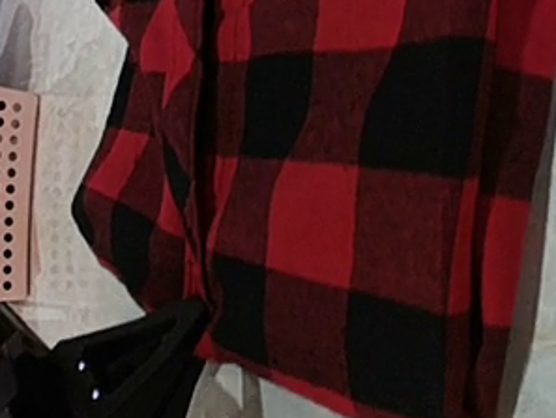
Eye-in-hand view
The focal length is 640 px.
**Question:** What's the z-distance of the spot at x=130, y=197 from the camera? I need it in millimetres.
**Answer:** The depth of the spot at x=130, y=197 is 337 millimetres.

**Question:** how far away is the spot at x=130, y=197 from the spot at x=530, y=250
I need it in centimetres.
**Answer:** Between the spot at x=530, y=250 and the spot at x=130, y=197, the distance is 21.6 centimetres.

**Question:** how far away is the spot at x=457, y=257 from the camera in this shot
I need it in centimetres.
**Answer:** The z-distance from the camera to the spot at x=457, y=257 is 17.9 centimetres.

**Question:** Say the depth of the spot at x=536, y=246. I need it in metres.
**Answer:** The spot at x=536, y=246 sits 0.188 metres from the camera.

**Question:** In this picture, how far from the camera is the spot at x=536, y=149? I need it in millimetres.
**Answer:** The z-distance from the camera to the spot at x=536, y=149 is 182 millimetres.

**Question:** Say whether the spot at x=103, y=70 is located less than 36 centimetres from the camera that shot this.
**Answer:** no

